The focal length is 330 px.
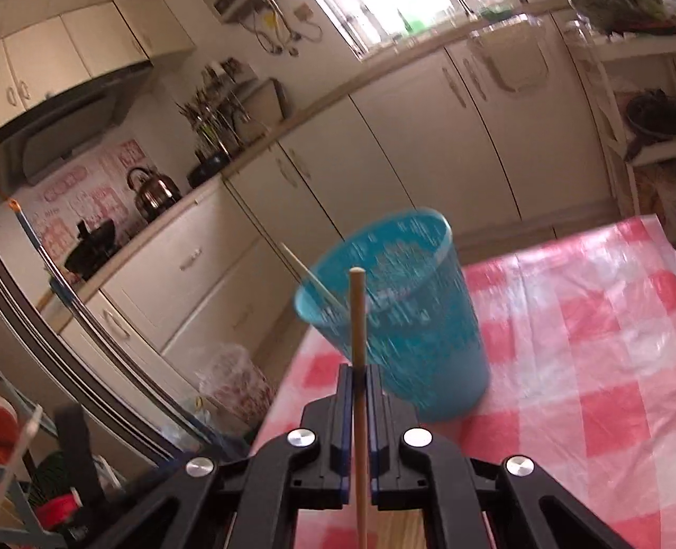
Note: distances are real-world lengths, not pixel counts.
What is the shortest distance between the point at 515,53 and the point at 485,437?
889mm

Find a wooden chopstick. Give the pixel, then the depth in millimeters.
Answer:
(358,359), 114 millimeters

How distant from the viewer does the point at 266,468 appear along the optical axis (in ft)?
0.209

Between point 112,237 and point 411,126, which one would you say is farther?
point 112,237

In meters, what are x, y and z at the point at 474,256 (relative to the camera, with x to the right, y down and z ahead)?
(0.519, -0.076, 1.163)

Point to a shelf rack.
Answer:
(661, 116)

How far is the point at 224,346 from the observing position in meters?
1.112

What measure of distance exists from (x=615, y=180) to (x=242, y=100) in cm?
187.3

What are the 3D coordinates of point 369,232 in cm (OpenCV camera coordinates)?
(2.9, -4.0, 30.1)

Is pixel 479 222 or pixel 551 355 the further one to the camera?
pixel 479 222

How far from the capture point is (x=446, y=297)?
0.208m

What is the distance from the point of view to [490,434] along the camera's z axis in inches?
8.94

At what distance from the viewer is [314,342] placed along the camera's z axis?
480 millimetres

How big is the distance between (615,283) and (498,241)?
95.5 cm

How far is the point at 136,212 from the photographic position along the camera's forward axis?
157.3 cm

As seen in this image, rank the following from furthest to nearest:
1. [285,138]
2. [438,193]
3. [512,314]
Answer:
[285,138]
[438,193]
[512,314]

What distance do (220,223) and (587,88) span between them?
1.517 metres

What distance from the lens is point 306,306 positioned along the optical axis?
0.801 ft

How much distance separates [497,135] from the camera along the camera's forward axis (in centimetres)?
88.9
